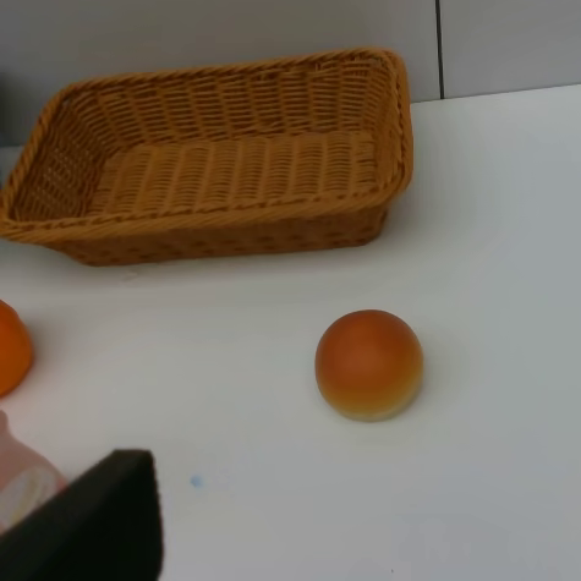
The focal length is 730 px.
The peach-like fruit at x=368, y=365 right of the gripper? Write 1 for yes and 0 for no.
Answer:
0
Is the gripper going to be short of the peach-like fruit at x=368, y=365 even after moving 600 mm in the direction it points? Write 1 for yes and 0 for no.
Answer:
0
